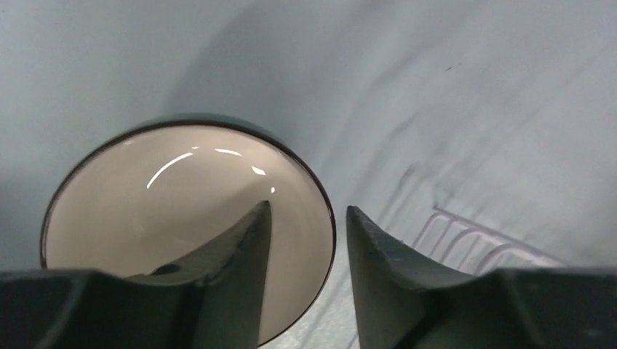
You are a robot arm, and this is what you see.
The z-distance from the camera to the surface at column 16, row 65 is 143 millimetres.
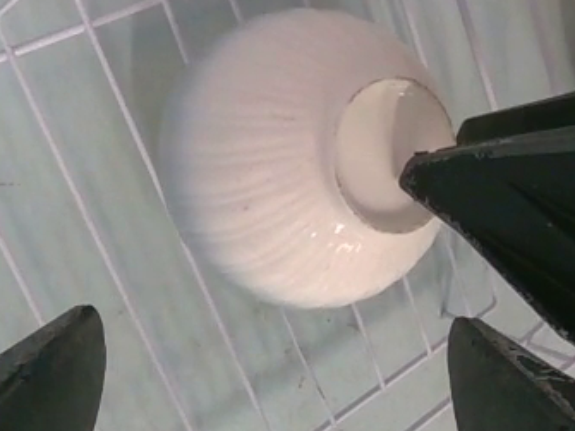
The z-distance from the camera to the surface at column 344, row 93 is 246 millimetres.
